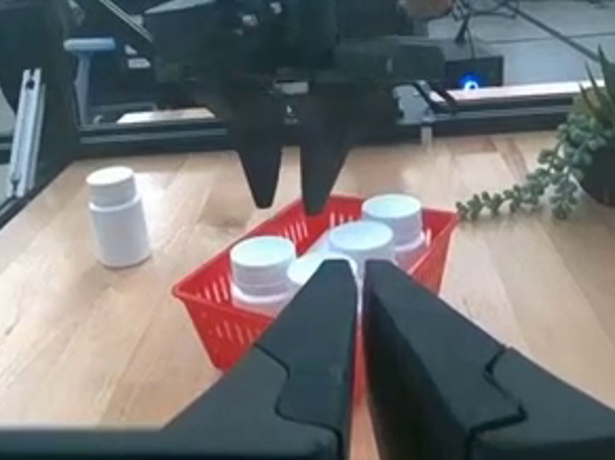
The range from the camera to pixel (168,368) is 40.9 centimeters.
Of the two, pixel (87,231) and pixel (87,315), the farther is pixel (87,231).
A string stretched from pixel (168,368) to pixel (87,315) would measure 9.7 centimeters.
Depth-wise, pixel (100,412) exceeds pixel (206,406) by 31.4 centimeters.
Relative to the camera, pixel (516,119) sits at a depth of 74.3 centimeters.
Pixel (504,121) lies at roughly 74.2 centimeters from the camera.
